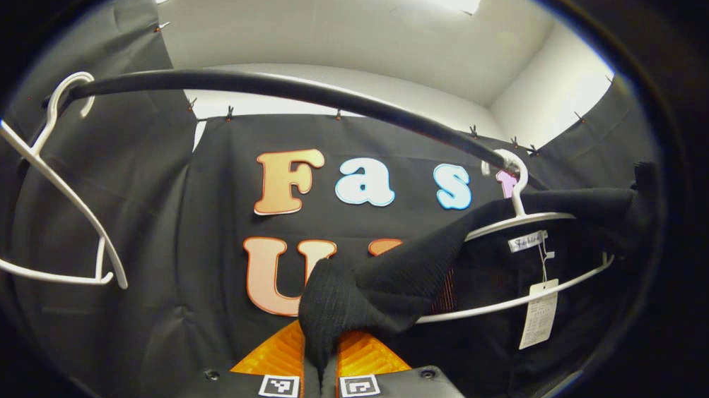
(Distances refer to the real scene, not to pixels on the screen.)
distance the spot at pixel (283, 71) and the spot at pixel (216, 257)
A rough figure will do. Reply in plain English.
Best guess: 70 inches.

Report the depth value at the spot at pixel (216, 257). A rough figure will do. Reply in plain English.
The camera is 29 inches from the spot at pixel (216, 257).

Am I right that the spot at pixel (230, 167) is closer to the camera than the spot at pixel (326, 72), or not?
Yes

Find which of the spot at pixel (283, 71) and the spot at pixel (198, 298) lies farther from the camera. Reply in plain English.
The spot at pixel (283, 71) is the farther one.

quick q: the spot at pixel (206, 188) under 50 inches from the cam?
Yes

